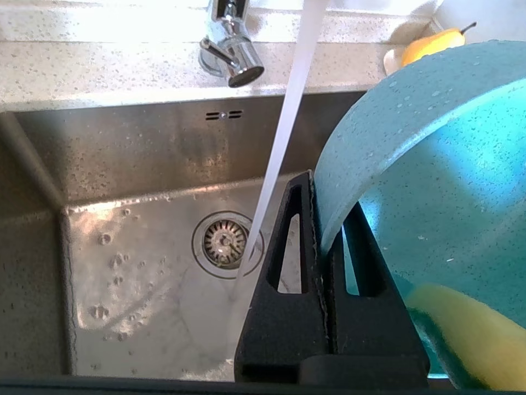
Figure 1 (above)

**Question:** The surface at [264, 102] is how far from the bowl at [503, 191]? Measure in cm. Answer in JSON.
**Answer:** {"value_cm": 37.6}

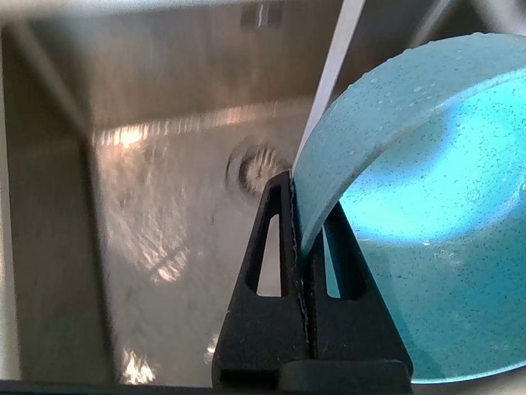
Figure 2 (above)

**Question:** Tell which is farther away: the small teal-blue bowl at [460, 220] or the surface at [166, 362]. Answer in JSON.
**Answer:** {"value": "surface at [166, 362]"}

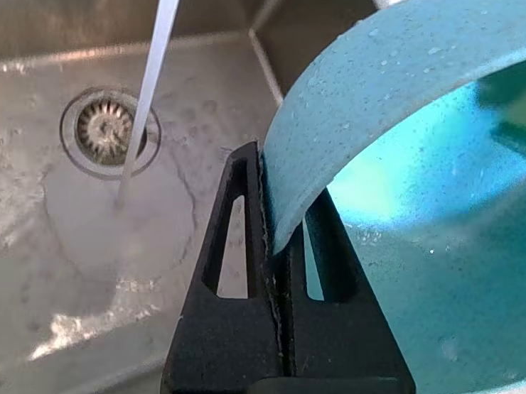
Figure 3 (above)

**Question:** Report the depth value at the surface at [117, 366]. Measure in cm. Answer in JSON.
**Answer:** {"value_cm": 46.4}

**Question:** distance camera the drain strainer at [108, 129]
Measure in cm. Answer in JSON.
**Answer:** {"value_cm": 53.4}

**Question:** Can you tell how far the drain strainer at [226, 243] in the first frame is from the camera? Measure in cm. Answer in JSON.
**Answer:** {"value_cm": 58.6}

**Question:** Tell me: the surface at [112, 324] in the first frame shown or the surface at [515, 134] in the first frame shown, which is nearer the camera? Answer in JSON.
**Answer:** {"value": "surface at [515, 134] in the first frame shown"}

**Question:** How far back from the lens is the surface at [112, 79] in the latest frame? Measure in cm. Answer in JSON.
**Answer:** {"value_cm": 55.3}

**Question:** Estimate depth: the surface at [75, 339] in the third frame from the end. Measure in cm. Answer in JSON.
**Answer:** {"value_cm": 47.2}

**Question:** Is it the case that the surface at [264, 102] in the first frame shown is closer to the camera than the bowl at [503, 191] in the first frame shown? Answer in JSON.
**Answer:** {"value": false}

